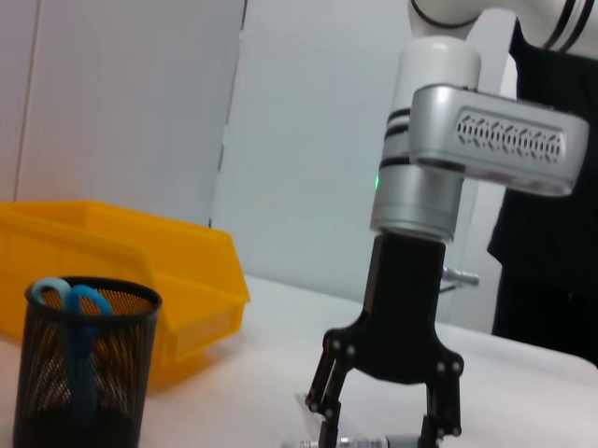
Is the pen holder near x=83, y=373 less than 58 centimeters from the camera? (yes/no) yes
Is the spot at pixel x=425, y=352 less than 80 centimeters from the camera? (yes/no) yes
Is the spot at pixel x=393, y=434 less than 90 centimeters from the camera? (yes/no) yes
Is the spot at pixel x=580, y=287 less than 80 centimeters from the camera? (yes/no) no
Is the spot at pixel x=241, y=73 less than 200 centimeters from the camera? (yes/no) yes
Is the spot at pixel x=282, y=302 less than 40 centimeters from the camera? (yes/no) no
